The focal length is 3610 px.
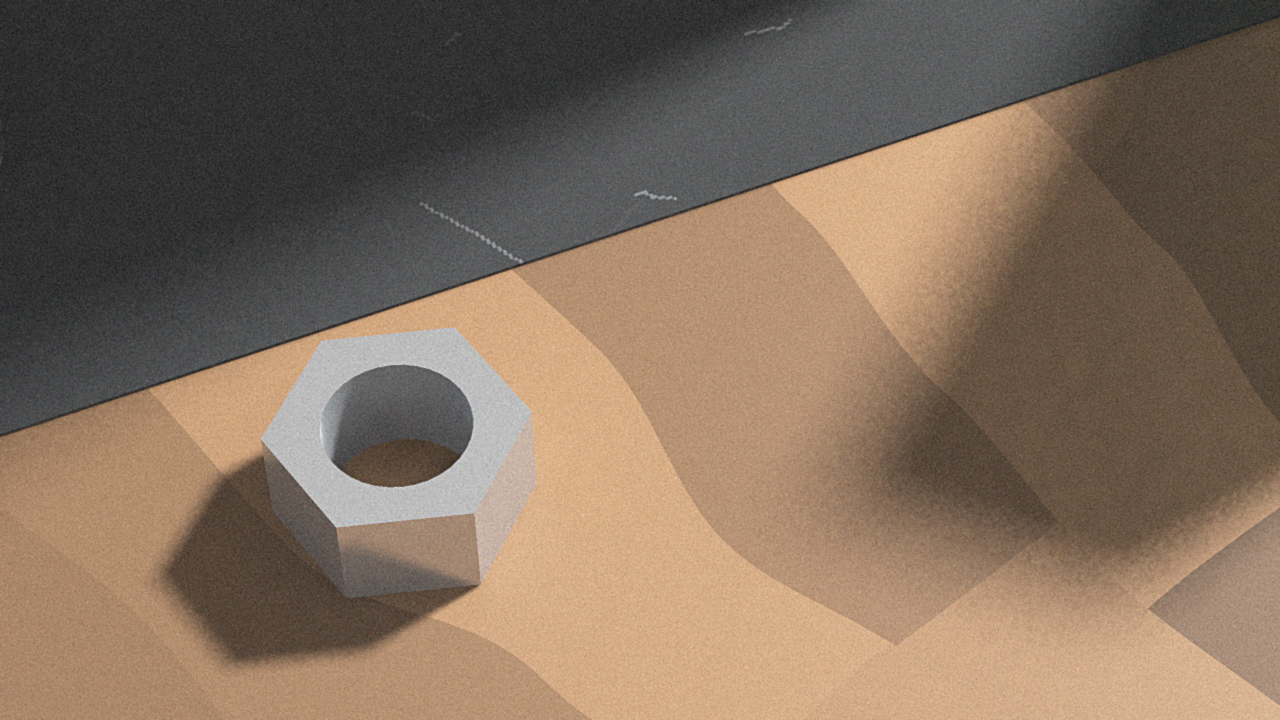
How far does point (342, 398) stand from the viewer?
497 mm

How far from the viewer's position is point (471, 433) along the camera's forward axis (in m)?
0.499

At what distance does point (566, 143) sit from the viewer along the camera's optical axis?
21.40 inches

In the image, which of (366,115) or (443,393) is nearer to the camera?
(443,393)

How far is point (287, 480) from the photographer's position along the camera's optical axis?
0.489 metres

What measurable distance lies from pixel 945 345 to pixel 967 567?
39 millimetres

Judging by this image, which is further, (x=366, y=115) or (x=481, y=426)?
(x=366, y=115)

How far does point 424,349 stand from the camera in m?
0.499

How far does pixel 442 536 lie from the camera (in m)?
0.485

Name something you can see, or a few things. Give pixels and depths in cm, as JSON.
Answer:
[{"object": "nut", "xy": [390, 405], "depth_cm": 50.4}]

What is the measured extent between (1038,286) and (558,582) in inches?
3.40

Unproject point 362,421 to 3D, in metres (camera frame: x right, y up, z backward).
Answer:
(-0.039, -0.009, -0.504)

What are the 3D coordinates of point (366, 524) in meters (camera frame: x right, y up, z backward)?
(-0.036, -0.022, -0.481)

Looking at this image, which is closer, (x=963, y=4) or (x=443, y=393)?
(x=443, y=393)

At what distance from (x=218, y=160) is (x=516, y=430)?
0.265ft

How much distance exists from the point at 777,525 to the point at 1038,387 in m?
0.045

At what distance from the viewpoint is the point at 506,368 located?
0.518m

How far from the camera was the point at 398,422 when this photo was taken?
0.508 metres
